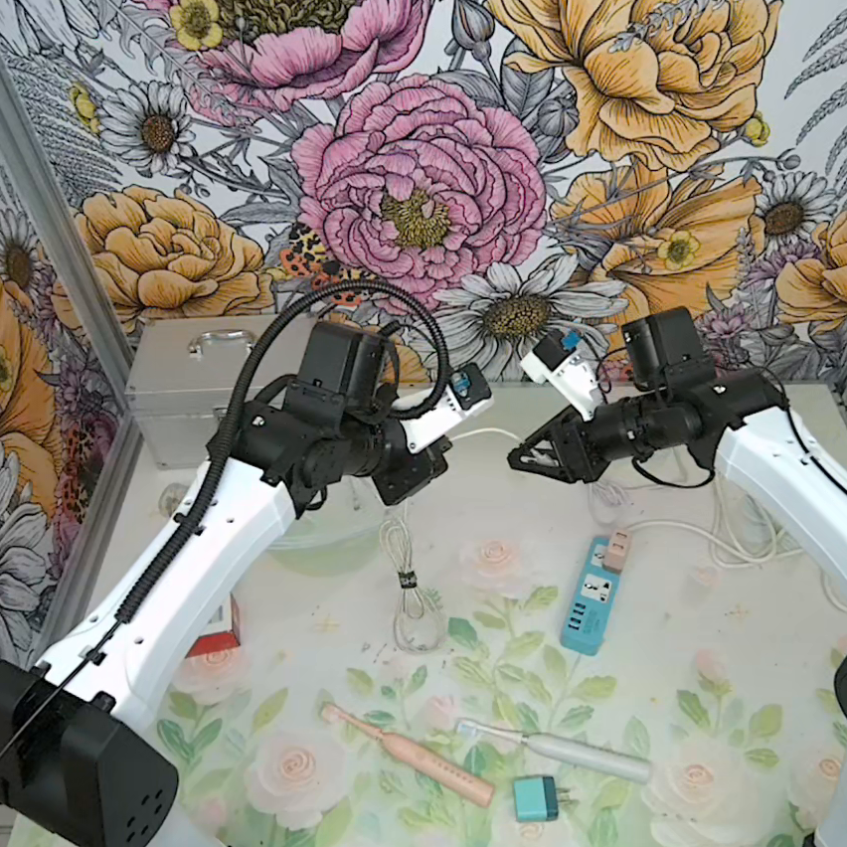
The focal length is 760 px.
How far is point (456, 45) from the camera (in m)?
0.87
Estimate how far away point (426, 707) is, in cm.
90.6
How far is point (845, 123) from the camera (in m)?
0.95
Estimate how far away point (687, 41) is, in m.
0.87
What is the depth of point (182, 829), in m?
0.57
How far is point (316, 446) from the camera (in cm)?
54.6
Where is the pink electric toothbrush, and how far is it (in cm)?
(461, 779), 82.6 cm
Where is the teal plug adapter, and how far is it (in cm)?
(536, 797), 81.3 cm
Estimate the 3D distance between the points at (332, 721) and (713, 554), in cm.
54.7
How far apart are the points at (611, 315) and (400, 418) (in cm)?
59.7
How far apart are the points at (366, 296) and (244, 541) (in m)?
0.70
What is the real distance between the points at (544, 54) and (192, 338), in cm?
59.8
